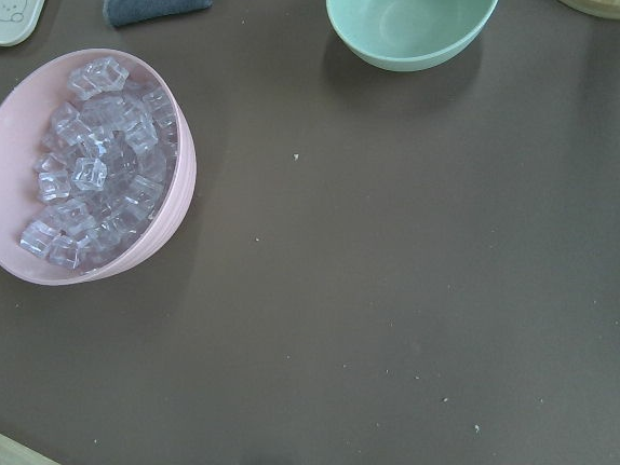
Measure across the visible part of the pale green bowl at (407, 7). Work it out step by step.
Real size ~ 12.6 cm
Edges: (327, 9), (493, 9)
Apparent size = 493 - 327 = 166 px
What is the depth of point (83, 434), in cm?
44.4
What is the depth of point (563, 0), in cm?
41.1
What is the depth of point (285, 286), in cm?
42.3
